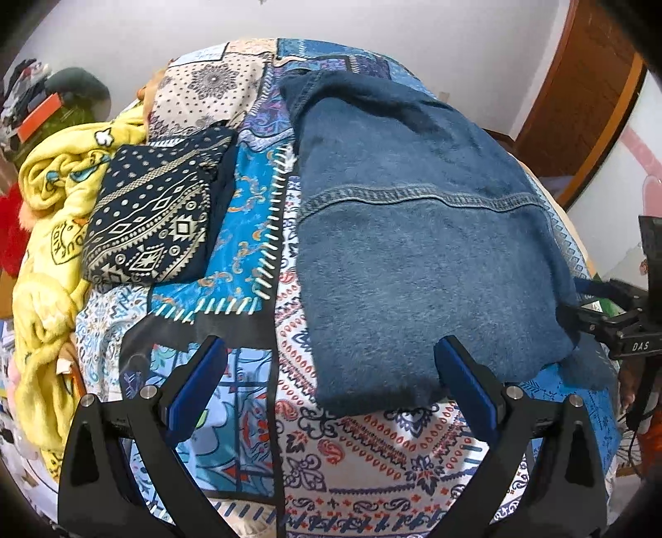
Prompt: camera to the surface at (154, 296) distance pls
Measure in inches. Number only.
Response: 8.4

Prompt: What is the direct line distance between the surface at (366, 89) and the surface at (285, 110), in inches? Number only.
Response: 9.2

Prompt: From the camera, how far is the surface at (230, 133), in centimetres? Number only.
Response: 35.3

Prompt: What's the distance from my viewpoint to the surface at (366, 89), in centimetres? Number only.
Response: 19.1

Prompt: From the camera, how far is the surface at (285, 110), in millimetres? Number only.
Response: 369

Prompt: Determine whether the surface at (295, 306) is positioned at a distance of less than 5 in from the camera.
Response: no

